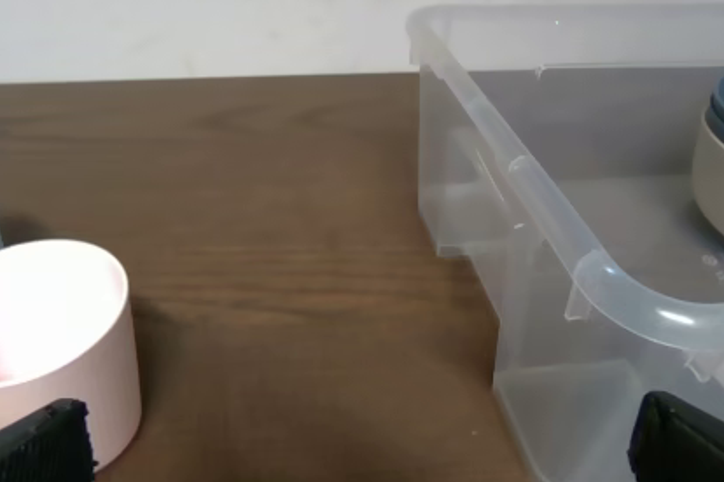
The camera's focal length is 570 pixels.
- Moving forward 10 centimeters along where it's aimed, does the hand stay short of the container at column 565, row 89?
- yep
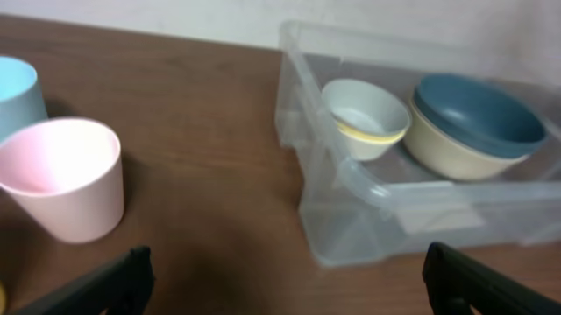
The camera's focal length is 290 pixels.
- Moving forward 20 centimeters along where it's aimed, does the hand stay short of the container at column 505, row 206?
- nope
